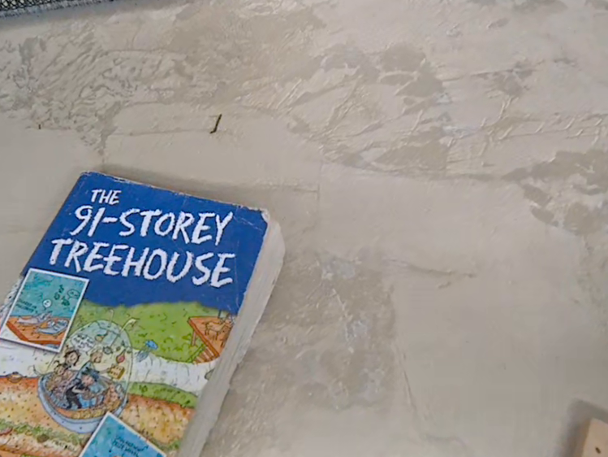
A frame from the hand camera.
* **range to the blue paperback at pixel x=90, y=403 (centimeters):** 24.4
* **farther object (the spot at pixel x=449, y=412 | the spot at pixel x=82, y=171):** spot at pixel x=82, y=171
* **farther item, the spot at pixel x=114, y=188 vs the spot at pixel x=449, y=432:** spot at pixel x=114, y=188
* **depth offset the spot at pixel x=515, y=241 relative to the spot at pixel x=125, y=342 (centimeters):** 4.8
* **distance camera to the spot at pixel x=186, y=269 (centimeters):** 27.2
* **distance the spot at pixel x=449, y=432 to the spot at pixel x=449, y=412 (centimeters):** 0.8
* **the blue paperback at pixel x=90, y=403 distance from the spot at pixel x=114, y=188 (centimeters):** 11.6
